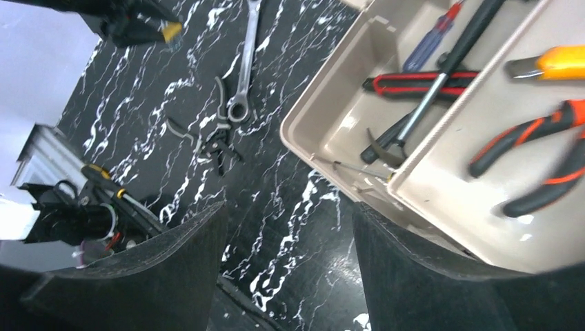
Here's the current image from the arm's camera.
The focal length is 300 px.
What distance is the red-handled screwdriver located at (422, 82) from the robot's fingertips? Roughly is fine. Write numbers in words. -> twenty-nine centimetres
